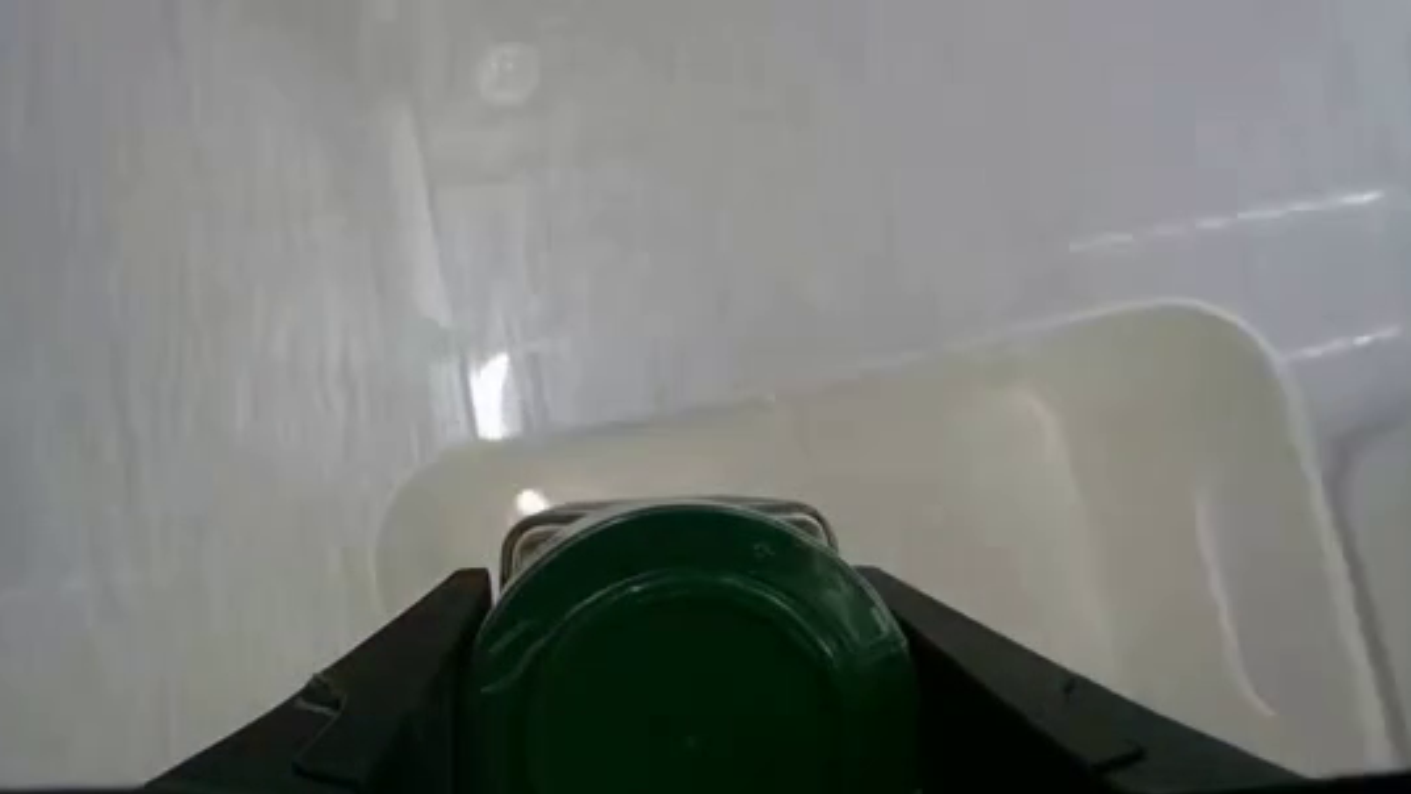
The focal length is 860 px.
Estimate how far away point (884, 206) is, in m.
0.254
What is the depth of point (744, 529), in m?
0.082
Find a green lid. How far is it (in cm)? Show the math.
Pixel: (692, 758)
Edges: (466, 724), (913, 724)
Size in pixels = 913 - 466 = 447 px
Actual size ~ 4.2 cm
Distance from the camera = focal length * actual size / size in pixels = 860 * 4.2 / 447 = 8.1 cm
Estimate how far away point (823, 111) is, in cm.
25.5
